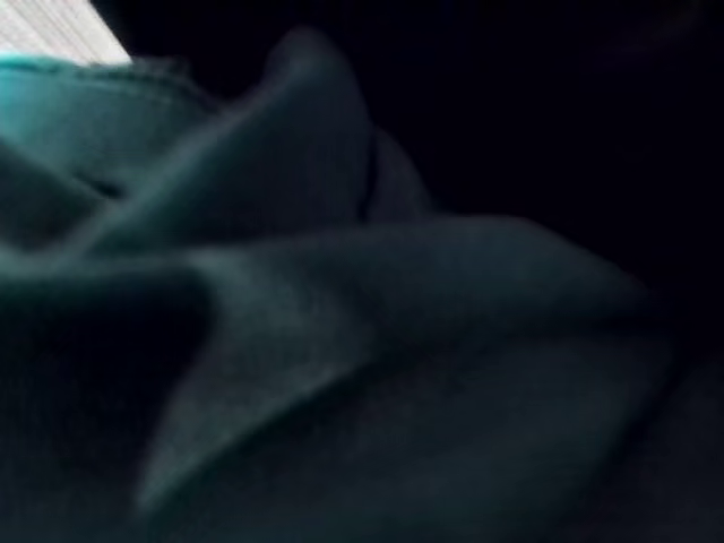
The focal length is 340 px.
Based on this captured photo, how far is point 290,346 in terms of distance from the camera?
4.0cm

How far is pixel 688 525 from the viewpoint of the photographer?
32mm

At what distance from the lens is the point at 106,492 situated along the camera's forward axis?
0.120ft

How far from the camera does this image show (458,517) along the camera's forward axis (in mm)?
34

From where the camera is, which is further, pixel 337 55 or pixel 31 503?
pixel 337 55

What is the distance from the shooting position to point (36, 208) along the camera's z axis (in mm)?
46

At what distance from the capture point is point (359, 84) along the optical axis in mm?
66

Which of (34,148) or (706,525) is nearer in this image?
(706,525)

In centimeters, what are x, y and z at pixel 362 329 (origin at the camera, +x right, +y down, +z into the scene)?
(-0.1, 0.6, 4.2)

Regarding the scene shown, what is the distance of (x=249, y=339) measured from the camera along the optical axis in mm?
41

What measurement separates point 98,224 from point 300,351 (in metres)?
0.03

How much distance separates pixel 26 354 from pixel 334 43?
0.07 m

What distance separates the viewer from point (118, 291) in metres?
0.04

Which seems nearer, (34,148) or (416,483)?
(416,483)

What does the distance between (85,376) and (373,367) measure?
3.5 centimetres

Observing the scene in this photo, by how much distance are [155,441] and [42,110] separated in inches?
2.31

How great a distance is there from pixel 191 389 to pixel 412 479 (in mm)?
27

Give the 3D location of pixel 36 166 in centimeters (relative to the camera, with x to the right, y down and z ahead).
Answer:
(-4.6, -1.6, 4.7)

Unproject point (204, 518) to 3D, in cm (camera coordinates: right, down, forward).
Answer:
(-1.7, 2.4, 3.5)

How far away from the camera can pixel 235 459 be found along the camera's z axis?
3.8 centimetres
